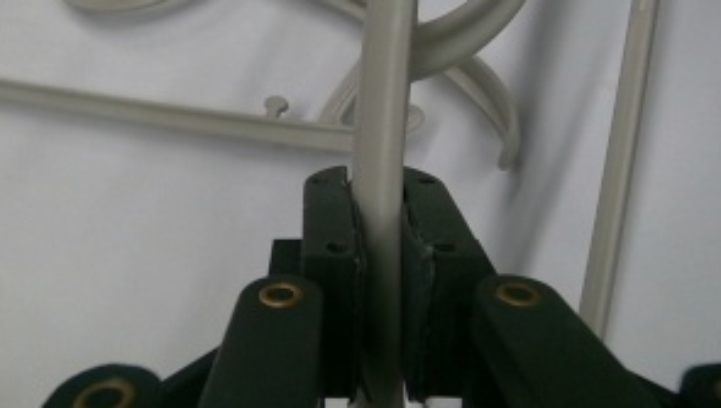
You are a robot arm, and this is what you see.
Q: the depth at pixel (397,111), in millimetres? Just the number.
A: 91
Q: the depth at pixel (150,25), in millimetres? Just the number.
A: 256
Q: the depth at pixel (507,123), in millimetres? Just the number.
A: 200
